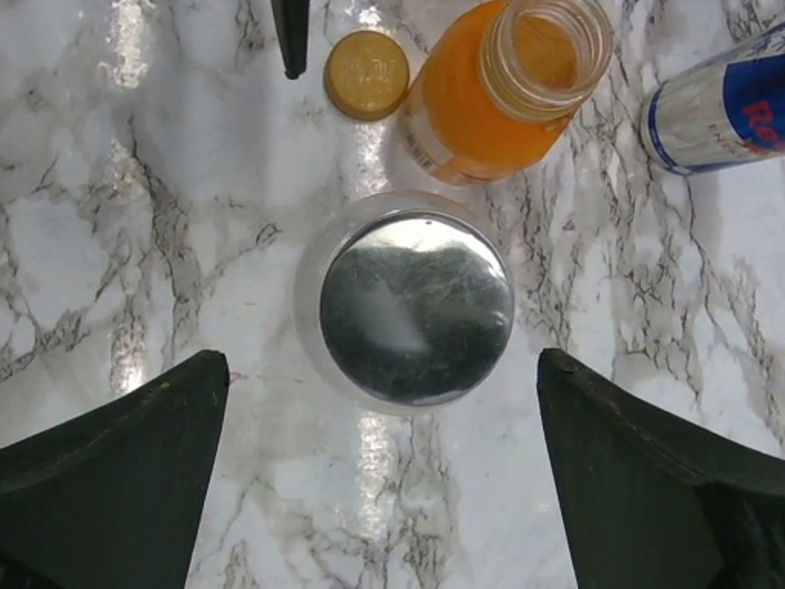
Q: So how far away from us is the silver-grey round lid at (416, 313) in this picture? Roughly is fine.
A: It's about 160 millimeters away.
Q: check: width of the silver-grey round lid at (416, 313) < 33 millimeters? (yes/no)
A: No.
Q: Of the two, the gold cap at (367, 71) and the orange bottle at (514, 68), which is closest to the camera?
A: The orange bottle is closer to the camera.
